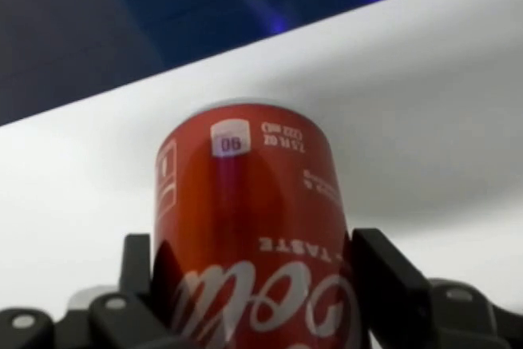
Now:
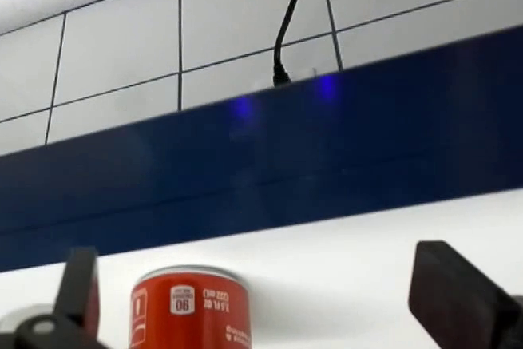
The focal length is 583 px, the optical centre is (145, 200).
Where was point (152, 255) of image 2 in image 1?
[185, 85]
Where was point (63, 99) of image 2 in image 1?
hidden
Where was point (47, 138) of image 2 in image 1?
hidden
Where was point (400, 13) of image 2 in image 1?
out of view
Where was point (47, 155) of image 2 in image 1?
out of view
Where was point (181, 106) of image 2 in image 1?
hidden
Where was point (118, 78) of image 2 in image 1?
hidden
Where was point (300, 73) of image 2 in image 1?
out of view
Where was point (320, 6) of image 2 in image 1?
out of view
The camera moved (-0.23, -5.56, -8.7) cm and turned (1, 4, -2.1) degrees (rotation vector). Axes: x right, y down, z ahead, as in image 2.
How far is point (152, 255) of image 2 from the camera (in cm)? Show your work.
Match in image 1: (185, 85)
Lens distortion: small
Without the rotation = (185, 85) rotated by (-1, -4, 2.1) degrees = (148, 97)
Shift in y = 97 - 255 = -158 px
Pixels from centre = 97 - 200 = -103 px
Depth = (focal length * move down - pixels from centre * move ahead) / shift = (583 * (-5.56) - (-103) * (-8.7)) / (-158) = (-3241.48 - 896.1) / (-158) = -4137.58 / (-158) = 26.2 cm
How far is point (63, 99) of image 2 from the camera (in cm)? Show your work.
Match in image 1: hidden, so can't triangulate
Depth ~ 86.5 cm
